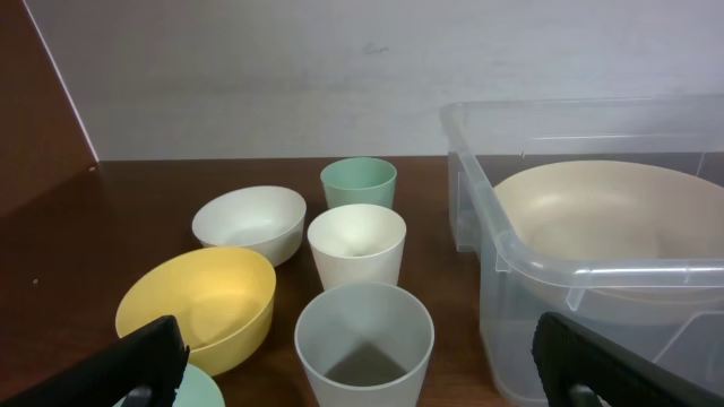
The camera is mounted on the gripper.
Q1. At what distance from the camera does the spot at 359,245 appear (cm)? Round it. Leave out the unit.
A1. 33

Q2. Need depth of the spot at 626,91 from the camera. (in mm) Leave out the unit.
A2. 551

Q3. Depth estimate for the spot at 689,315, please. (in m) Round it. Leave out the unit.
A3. 0.18

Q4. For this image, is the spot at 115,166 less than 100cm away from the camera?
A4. yep

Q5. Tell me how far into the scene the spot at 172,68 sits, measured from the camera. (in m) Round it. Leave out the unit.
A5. 0.59

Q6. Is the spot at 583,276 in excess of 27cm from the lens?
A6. nope

